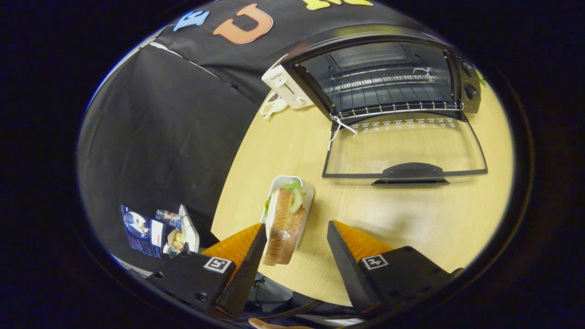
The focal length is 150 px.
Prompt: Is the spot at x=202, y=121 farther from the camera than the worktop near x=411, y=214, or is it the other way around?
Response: That's the spot at x=202, y=121.

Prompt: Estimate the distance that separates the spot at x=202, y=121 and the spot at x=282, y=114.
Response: Around 58.8 centimeters, point to point.

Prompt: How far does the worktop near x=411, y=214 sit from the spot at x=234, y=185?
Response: My estimate is 43.9 centimeters.

